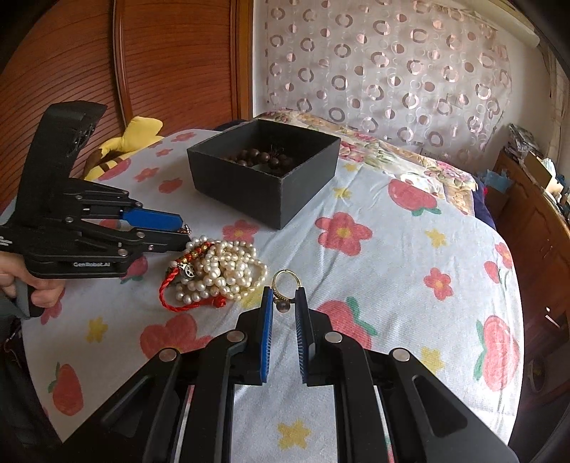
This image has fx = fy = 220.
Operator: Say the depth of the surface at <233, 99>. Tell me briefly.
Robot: The camera depth at the surface at <233, 99> is 112.2cm.
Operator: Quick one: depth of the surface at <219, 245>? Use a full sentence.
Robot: From the viewpoint of this photo, the surface at <219, 245> is 16.6cm away.
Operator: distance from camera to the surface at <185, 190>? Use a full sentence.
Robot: The distance between the camera and the surface at <185, 190> comes out to 25.2cm.
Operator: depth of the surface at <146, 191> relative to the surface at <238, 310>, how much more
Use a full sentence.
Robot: The distance from the camera to the surface at <146, 191> exceeds that to the surface at <238, 310> by 10.6cm.
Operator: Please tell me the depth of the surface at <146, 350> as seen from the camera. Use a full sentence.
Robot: Seen from the camera, the surface at <146, 350> lies at a depth of 12.1cm.
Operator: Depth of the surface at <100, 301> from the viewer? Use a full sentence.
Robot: From the viewpoint of this photo, the surface at <100, 301> is 14.1cm away.
